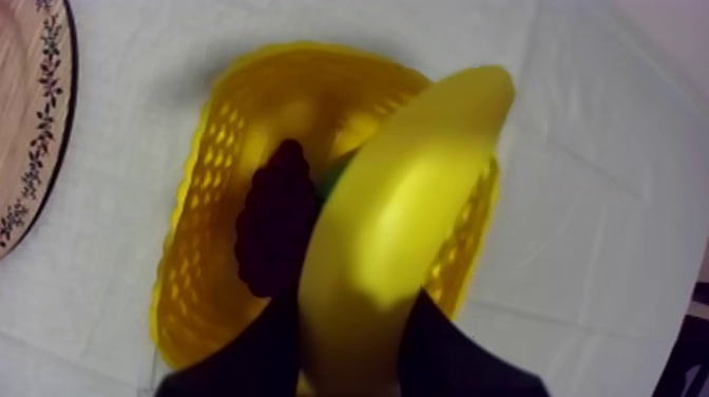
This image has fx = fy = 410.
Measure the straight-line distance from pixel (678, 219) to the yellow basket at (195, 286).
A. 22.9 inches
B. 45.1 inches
A. 22.9 inches

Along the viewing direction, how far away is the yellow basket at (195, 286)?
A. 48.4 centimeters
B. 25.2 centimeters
B. 25.2 centimeters

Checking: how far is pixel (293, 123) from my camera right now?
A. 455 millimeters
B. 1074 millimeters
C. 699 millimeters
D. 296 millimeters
D. 296 millimeters

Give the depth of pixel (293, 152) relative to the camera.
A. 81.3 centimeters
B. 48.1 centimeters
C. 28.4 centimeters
C. 28.4 centimeters

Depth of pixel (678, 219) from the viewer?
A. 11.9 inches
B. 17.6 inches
B. 17.6 inches

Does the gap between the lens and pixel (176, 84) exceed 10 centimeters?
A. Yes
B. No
A. Yes

